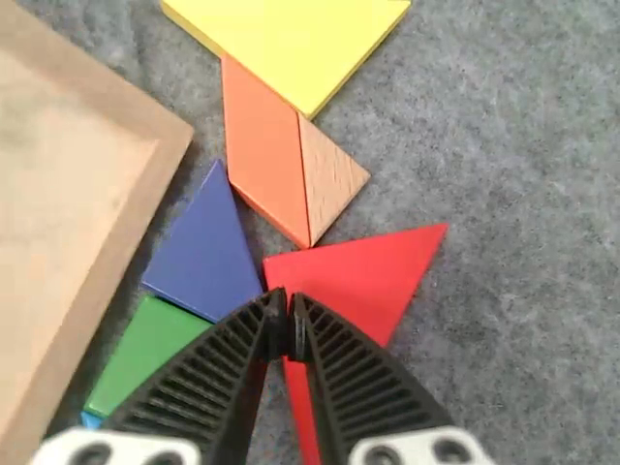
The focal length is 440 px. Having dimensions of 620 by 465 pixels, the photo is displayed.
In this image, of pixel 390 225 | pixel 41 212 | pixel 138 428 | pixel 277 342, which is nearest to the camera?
pixel 138 428

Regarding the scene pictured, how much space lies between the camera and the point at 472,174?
0.566 feet

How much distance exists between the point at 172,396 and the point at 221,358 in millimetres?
14

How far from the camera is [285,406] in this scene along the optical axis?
0.140 metres

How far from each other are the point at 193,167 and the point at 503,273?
0.119m

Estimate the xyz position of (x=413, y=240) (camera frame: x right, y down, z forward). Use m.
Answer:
(0.038, 0.004, 0.156)

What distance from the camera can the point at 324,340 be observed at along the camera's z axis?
0.110m

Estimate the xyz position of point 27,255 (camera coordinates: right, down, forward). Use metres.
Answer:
(-0.085, 0.008, 0.135)

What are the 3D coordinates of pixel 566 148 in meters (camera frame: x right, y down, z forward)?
(0.107, -0.033, 0.182)

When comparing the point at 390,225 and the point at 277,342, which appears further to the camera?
the point at 390,225

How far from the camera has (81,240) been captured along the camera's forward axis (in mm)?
138

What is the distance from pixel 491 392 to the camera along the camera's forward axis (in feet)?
0.499

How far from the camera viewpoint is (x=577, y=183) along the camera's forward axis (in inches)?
7.04

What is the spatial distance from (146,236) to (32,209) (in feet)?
0.115

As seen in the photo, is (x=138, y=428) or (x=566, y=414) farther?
(x=566, y=414)

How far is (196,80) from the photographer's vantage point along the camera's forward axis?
0.530 ft

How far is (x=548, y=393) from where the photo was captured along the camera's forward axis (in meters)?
0.155

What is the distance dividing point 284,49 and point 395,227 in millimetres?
77

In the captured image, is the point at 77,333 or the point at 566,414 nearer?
the point at 77,333

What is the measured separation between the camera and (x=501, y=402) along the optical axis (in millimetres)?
152

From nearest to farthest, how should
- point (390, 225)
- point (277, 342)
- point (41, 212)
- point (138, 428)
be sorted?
point (138, 428), point (277, 342), point (41, 212), point (390, 225)

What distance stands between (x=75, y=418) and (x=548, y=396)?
0.156m

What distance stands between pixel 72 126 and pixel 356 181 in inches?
3.81
